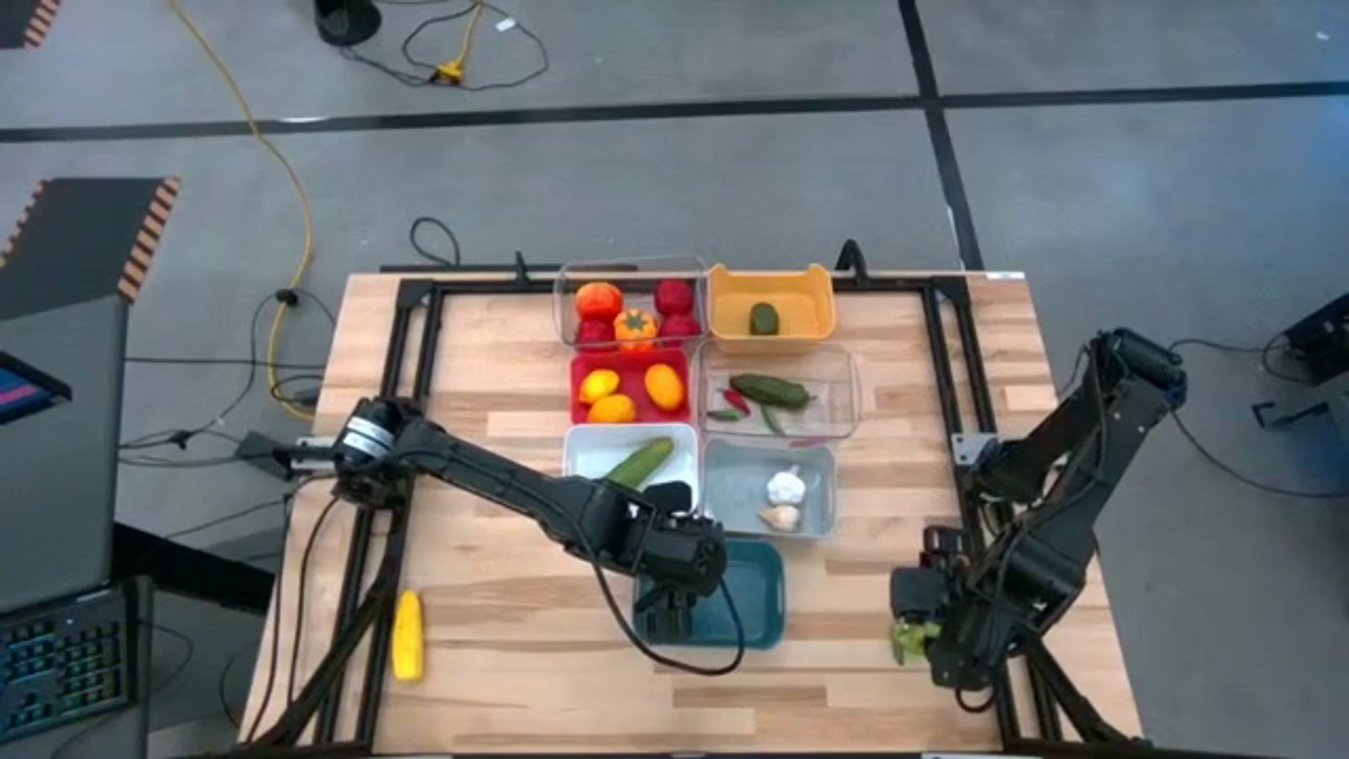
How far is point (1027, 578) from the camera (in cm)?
60.8
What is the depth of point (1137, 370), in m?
0.69
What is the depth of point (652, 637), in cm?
75.6
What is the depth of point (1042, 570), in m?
0.60
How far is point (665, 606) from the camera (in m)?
0.77
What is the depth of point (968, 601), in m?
0.65
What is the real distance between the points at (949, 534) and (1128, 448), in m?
0.23
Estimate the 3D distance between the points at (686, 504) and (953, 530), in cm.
31.9
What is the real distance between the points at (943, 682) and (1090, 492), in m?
0.26
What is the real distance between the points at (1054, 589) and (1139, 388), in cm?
20.5
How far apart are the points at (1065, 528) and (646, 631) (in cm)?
44.4
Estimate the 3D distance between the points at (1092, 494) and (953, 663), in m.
0.21
